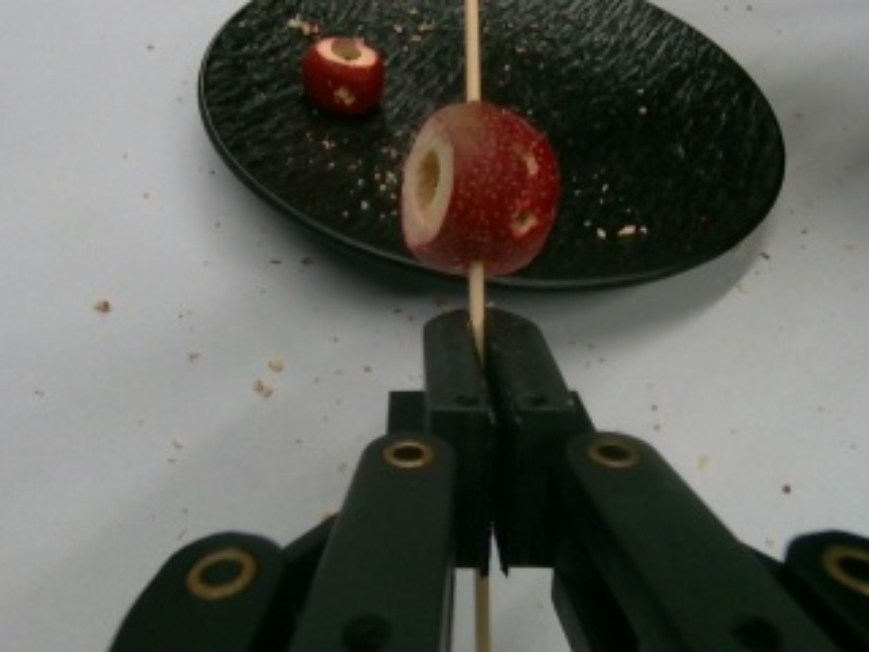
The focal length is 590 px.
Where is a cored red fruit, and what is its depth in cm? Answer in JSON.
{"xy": [482, 169], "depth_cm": 8.0}
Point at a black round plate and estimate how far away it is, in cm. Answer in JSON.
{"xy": [650, 110], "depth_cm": 23.3}
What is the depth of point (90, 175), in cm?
20.0
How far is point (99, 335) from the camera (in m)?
0.161
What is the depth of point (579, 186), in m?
0.203
